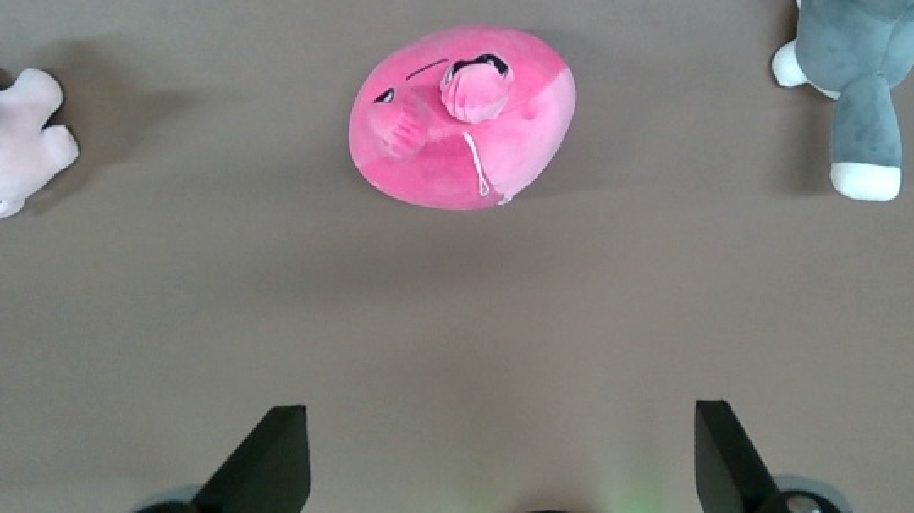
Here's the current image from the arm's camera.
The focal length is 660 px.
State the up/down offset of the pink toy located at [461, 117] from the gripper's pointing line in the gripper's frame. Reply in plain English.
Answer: The TCP, moving up or down in the tool frame to center on the pink toy located at [461, 117], needs to go 66 mm up.
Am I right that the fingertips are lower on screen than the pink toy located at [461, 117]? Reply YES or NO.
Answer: YES.
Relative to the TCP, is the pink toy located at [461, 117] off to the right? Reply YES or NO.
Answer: NO
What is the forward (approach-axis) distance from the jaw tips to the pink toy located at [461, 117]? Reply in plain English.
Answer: Looking down the gripper's axis, the fingertips are behind the pink toy located at [461, 117] by 286 mm.
